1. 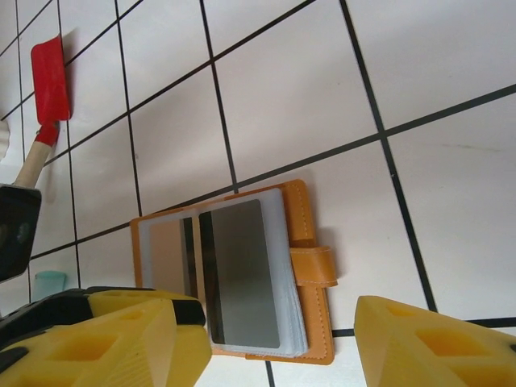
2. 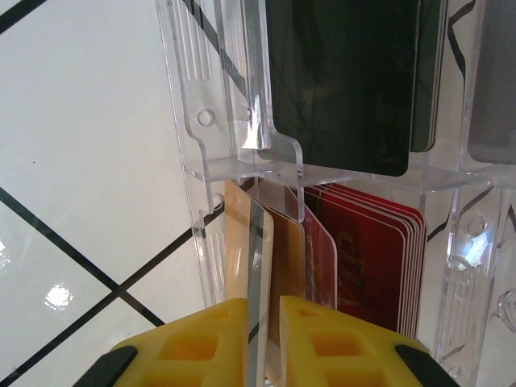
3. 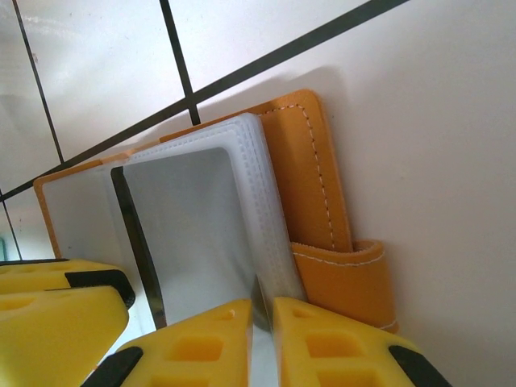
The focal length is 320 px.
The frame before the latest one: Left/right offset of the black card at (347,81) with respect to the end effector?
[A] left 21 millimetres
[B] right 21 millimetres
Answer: [B] right 21 millimetres
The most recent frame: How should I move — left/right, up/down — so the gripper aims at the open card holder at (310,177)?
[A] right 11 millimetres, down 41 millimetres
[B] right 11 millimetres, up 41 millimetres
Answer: [B] right 11 millimetres, up 41 millimetres
